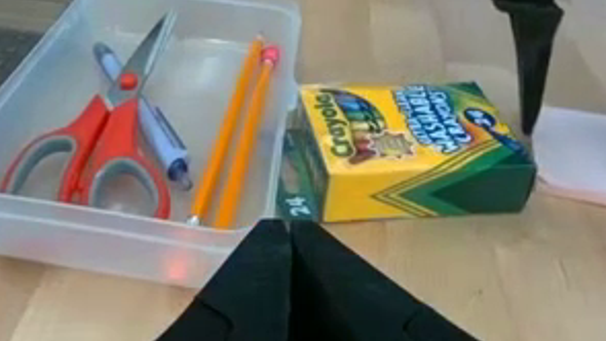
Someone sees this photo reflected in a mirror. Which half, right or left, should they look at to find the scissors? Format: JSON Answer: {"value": "right"}
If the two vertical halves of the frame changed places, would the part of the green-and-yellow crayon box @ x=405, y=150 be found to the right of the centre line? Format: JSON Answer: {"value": "no"}
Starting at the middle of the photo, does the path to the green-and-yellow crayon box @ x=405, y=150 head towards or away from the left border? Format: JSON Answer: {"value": "away from"}
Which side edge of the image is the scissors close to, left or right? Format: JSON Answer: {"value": "left"}
